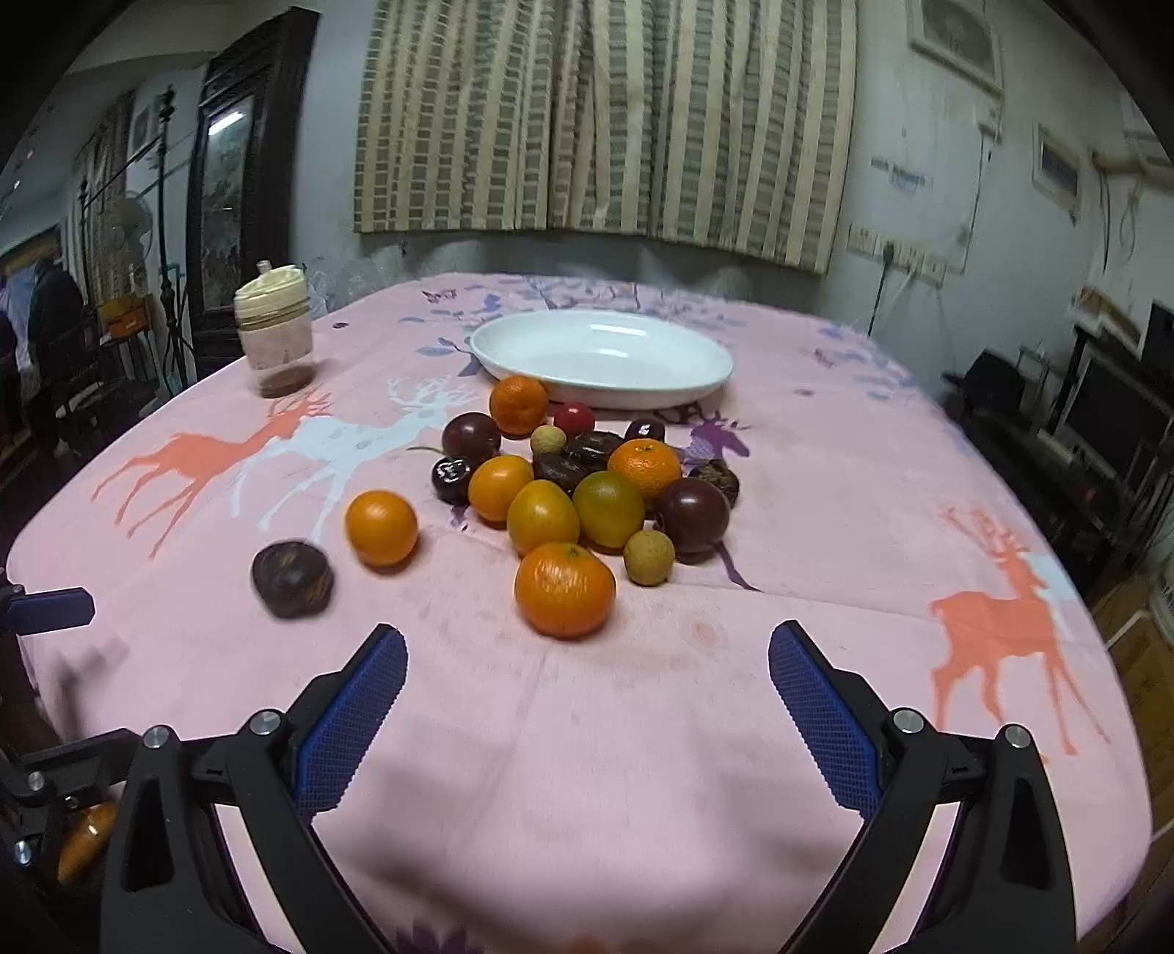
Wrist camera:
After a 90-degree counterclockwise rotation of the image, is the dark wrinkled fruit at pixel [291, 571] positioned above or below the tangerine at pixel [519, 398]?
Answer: below
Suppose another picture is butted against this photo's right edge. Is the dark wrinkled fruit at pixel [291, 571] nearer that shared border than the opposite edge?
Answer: no
